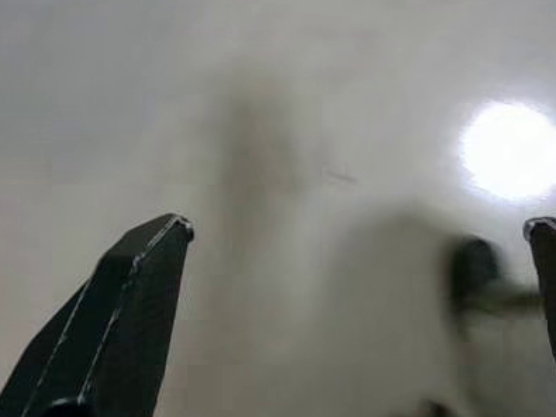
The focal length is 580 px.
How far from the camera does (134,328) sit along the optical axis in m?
0.08

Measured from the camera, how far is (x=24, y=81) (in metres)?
0.73

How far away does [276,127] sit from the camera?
0.64 m

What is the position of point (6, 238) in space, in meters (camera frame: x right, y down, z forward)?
(-0.332, 0.035, 0.739)

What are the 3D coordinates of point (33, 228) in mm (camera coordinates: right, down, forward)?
(-297, 23, 730)

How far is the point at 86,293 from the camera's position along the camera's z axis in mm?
83

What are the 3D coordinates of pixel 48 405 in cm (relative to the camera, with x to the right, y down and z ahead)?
(-2.6, 2.2, 6.9)

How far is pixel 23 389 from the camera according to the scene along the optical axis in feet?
0.23

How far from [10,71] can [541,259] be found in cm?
76.3

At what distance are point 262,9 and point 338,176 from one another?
21.5 cm

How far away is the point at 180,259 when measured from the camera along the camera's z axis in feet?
0.38

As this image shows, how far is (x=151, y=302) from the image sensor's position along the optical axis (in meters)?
0.09

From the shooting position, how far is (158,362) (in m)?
0.10

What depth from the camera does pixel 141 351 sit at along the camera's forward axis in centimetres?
8.5
